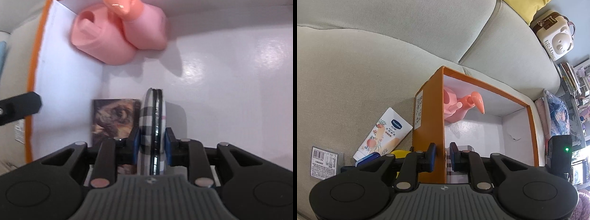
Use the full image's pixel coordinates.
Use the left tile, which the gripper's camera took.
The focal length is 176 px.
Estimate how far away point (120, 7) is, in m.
0.12
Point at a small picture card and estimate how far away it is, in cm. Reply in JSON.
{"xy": [115, 117], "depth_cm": 18.8}
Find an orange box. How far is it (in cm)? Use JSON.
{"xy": [37, 62], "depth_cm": 14.0}
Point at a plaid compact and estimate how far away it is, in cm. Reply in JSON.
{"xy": [152, 119], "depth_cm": 12.4}
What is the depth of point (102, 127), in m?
0.19
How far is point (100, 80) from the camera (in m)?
0.23
